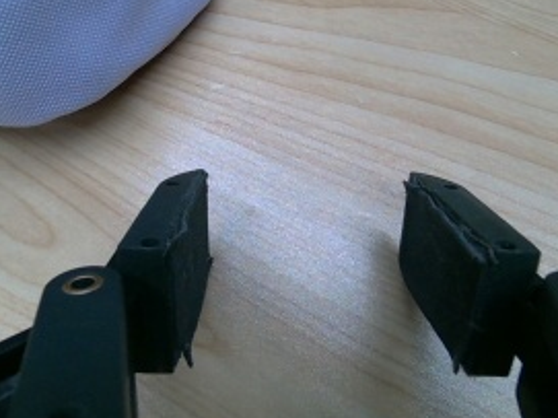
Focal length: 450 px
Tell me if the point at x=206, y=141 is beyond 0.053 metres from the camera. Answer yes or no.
Yes.
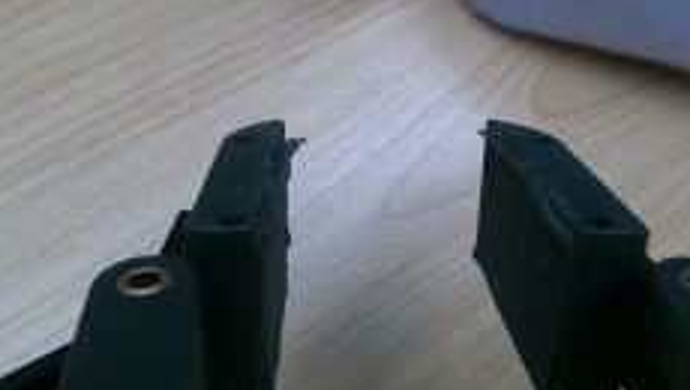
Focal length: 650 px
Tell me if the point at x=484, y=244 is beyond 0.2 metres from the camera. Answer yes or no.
No.
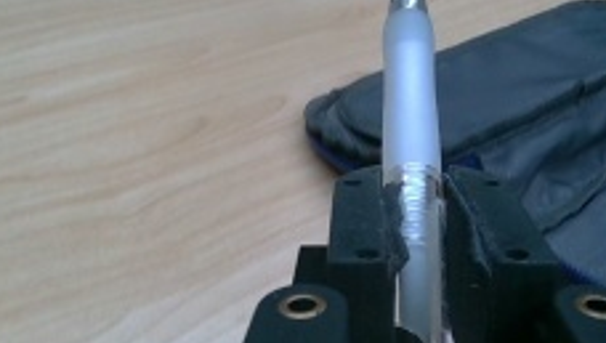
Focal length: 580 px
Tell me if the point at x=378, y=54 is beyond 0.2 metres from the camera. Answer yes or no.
Yes.
